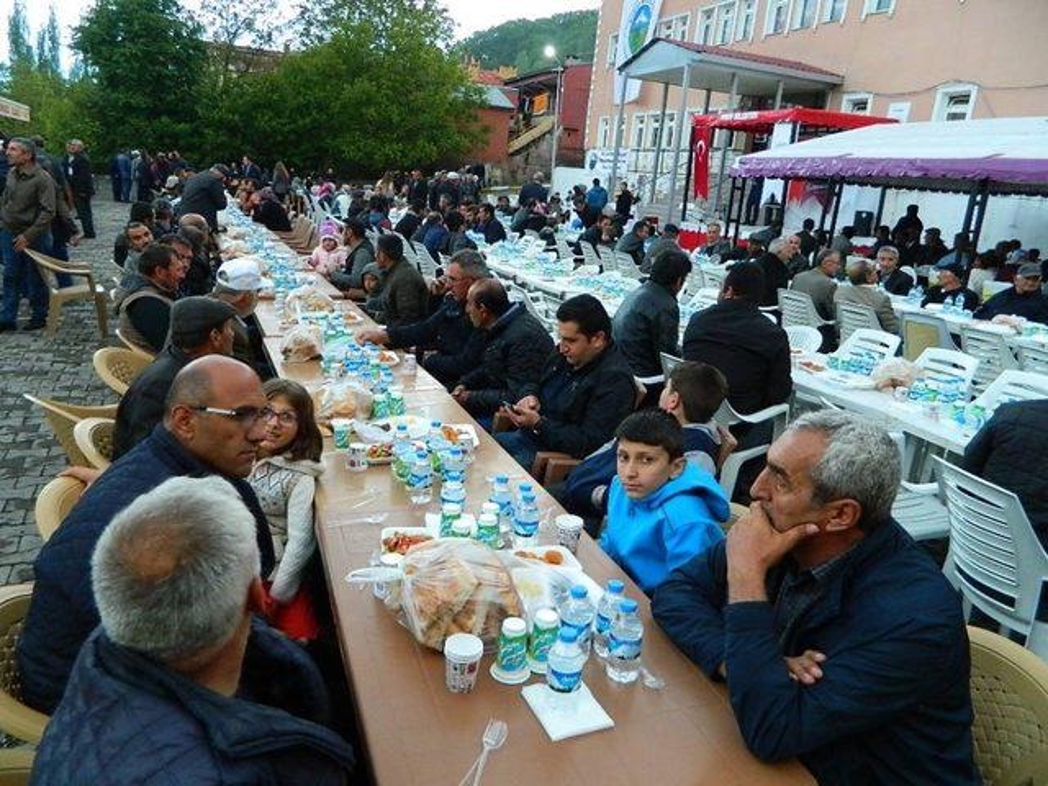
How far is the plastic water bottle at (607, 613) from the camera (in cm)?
205.9
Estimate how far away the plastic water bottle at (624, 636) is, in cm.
193.7
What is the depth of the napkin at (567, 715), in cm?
178.0
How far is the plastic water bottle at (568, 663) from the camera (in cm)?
182.1
